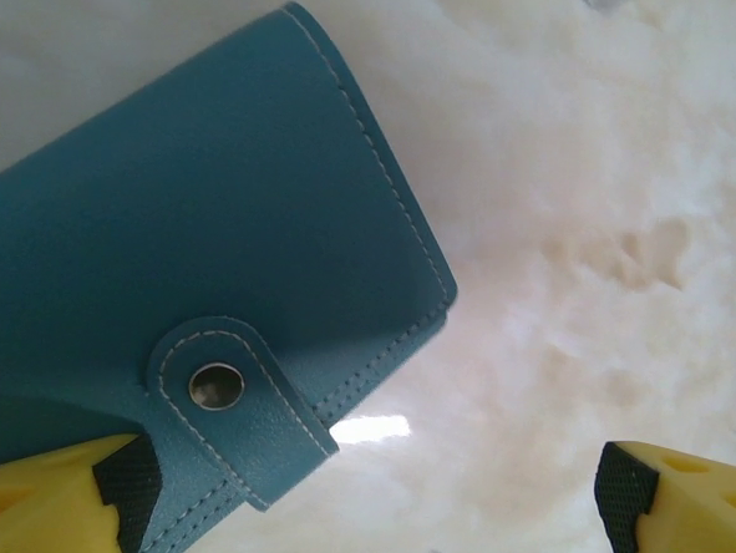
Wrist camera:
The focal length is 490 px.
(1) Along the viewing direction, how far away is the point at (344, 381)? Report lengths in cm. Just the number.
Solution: 10.6
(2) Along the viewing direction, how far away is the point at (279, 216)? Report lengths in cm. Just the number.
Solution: 9.3
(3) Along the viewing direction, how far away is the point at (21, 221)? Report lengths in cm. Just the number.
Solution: 7.6
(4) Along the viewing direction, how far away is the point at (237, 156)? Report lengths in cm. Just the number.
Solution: 8.7
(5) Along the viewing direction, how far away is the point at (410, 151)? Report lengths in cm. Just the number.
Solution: 11.8
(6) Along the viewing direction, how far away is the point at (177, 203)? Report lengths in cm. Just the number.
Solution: 8.4
